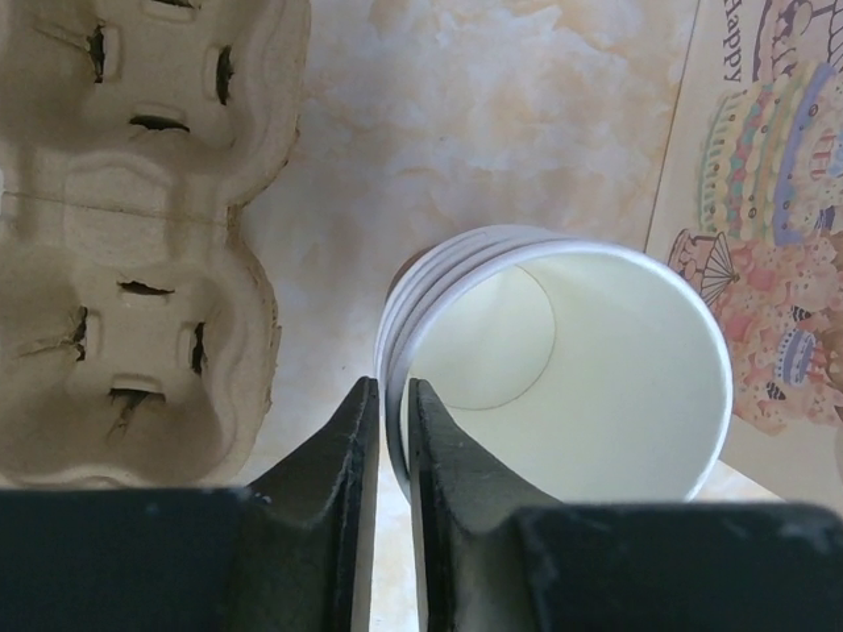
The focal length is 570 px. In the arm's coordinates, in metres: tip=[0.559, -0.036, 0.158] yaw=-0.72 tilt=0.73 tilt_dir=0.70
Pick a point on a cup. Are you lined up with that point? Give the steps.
Cup: pixel (559, 339)
Going straight down, the gripper lands at: (357, 317)
Gap right in the image ~ 0.074 m
Gap up in the image ~ 0.000 m
Image right, in the arm's axes = (cos(yaw), sin(yaw)) = (cos(-0.72), sin(-0.72)) = (0.752, -0.659)
Image up, in the arm's axes = (-sin(yaw), cos(yaw)) = (0.659, 0.752)
Move = gap right * image right + gap up * image up = 0.074 * (0.752, -0.659) + 0.000 * (0.659, 0.752) = (0.056, -0.049) m
Target = tip + move = (0.559, -0.036) + (0.056, -0.049) = (0.615, -0.085) m
Length of the move = sqrt(0.056**2 + (-0.049)**2) = 0.074 m
Lined up (within 0.02 m)? 0.074 >= 0.02, so no
